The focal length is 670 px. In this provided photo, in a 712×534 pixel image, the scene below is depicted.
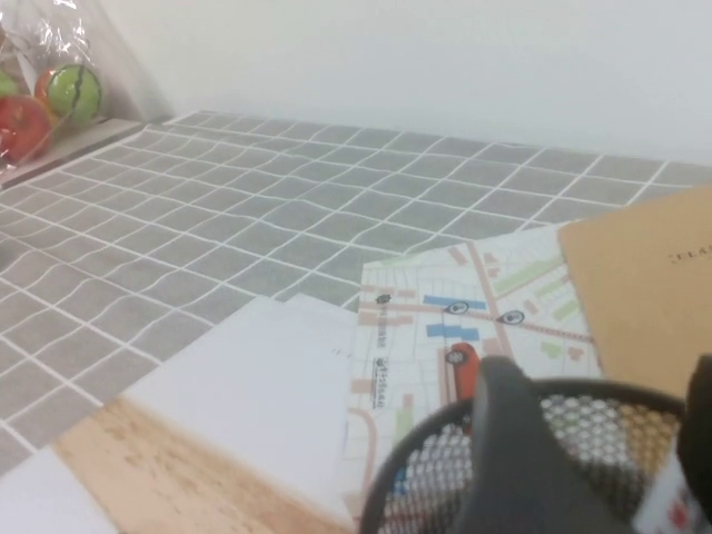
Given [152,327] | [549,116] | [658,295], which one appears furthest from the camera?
[549,116]

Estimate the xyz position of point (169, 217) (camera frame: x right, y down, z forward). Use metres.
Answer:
(-0.153, -0.049, 0.583)

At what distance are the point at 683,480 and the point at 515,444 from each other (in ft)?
0.167

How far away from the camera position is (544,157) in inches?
21.26

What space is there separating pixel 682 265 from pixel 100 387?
0.308 m

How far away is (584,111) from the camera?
526 millimetres

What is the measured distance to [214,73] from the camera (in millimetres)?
801

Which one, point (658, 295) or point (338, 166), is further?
point (338, 166)

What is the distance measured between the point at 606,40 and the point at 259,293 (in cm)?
30.7

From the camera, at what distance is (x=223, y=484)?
0.976 feet

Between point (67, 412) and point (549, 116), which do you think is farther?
point (549, 116)

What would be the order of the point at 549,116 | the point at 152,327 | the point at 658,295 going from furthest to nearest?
the point at 549,116
the point at 152,327
the point at 658,295

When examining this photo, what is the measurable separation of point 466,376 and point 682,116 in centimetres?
29.2

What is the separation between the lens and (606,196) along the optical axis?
1.524 ft

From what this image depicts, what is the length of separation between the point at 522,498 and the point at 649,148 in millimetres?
498

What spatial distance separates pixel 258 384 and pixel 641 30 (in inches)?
14.01

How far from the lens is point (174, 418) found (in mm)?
344

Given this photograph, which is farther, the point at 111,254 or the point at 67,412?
the point at 111,254

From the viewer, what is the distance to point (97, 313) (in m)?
0.457

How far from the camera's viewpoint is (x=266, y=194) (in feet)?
1.923

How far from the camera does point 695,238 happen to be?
324 millimetres

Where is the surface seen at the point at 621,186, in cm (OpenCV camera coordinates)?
(19.2, -6.2, 47.4)

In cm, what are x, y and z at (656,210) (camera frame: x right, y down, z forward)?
(16.2, -3.3, 35.4)
